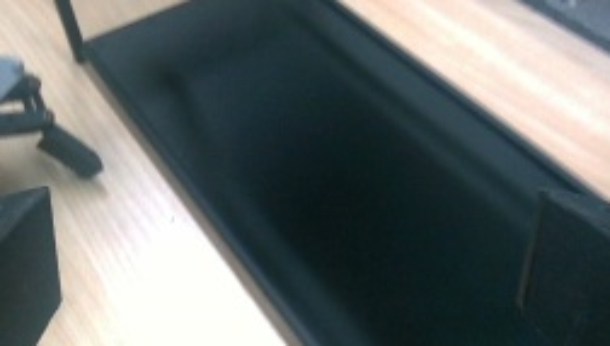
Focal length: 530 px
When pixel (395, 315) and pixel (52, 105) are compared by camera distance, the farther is pixel (52, 105).
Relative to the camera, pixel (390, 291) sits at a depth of 10.7 inches.
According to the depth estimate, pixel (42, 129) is 11.1 inches from the camera.
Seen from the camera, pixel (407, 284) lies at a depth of 10.9 inches.
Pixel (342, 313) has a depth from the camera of 10.4 inches.
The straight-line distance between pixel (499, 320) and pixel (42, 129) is 10.3 inches.
